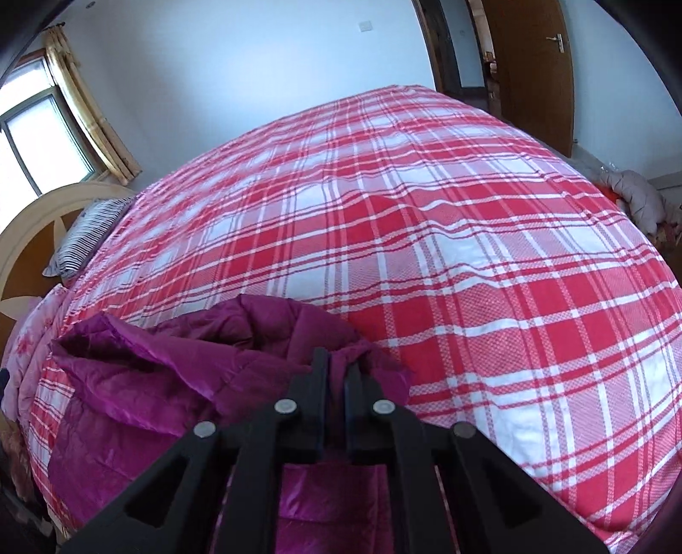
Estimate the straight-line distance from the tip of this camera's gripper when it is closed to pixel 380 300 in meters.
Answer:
0.10

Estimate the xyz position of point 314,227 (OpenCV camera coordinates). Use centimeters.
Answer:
(-2.3, -8.1, 32.6)

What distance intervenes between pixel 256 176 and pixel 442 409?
0.54m

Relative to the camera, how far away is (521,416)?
121 millimetres

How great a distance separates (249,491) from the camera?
4.3cm

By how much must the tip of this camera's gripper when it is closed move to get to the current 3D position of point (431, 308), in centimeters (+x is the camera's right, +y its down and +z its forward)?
(7.7, -2.3, 6.8)

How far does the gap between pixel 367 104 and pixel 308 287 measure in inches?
30.22

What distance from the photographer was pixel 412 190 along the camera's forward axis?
0.30m

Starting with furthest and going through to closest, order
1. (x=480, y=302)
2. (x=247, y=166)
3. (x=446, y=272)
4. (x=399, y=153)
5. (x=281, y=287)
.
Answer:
(x=247, y=166) → (x=399, y=153) → (x=281, y=287) → (x=446, y=272) → (x=480, y=302)

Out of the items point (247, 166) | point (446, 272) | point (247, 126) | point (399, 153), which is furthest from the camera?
point (247, 126)

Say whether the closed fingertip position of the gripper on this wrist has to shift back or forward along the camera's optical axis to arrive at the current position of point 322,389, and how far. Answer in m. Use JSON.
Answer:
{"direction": "back", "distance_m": 0.044}

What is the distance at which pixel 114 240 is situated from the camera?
2.520 ft

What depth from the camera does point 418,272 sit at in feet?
0.74

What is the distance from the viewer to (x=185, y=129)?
1.64m

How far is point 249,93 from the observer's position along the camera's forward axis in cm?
152.4

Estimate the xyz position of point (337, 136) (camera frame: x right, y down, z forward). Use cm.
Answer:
(1.1, -36.9, 54.4)

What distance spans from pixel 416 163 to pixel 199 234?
0.39 m

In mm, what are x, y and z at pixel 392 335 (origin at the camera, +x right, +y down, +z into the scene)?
(46, 35, 196)

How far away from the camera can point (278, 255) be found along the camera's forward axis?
31.5cm

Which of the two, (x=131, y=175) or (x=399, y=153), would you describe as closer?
(x=399, y=153)

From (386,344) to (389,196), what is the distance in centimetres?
20.0

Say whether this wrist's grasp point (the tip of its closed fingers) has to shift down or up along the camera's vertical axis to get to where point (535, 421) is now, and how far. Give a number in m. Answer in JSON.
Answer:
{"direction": "down", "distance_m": 0.047}

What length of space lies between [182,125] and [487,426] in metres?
2.51

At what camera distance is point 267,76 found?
1.44 m

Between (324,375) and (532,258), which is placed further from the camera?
(532,258)

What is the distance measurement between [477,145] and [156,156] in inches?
100.05
